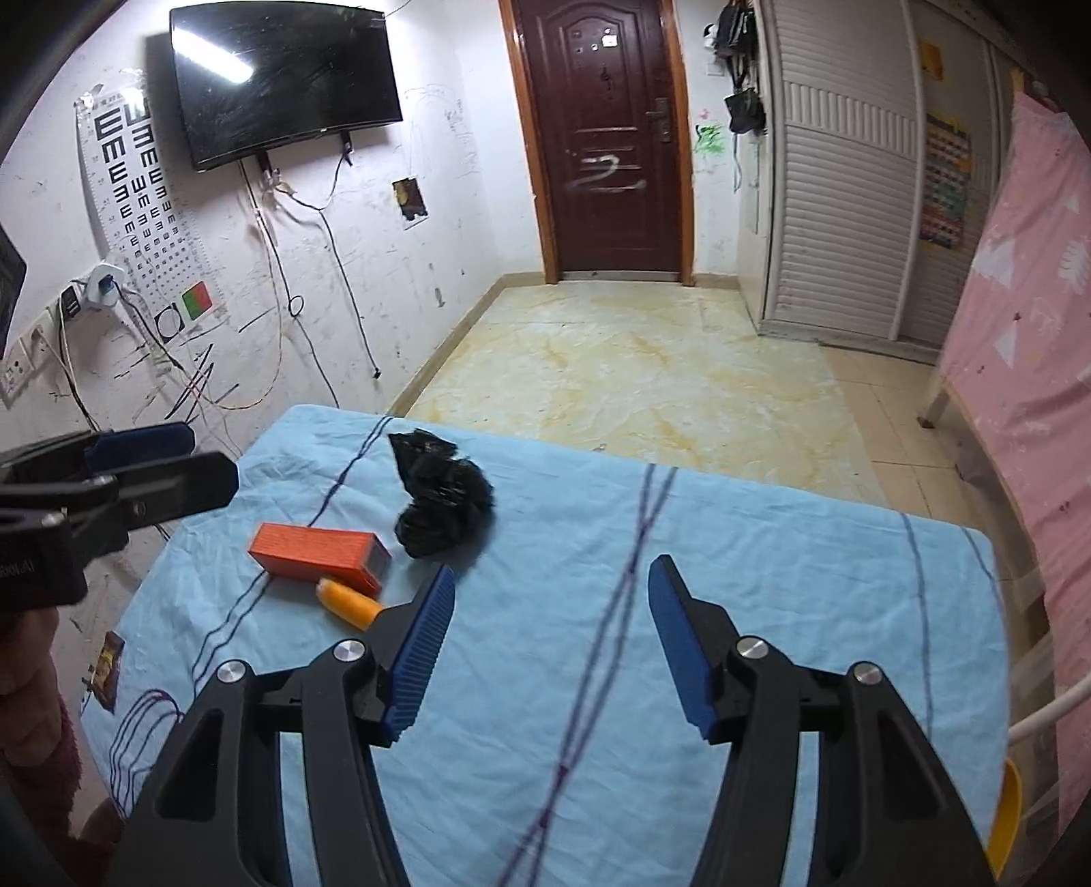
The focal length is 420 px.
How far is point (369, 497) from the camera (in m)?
0.252
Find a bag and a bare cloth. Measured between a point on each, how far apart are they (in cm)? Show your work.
Bag: pixel (440, 495), depth ≈ 20.0 cm
Bare cloth: pixel (751, 580), depth ≈ 18.1 cm
Difference across the image ≈ 15.6 cm
Depth difference = 20.0 − 18.1 = 1.9 cm
Straight-line distance = √(difference across the image² + depth difference²) = √(15.6² + 1.9²) = 15.7 cm
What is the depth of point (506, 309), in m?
2.243
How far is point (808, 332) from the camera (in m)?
1.661
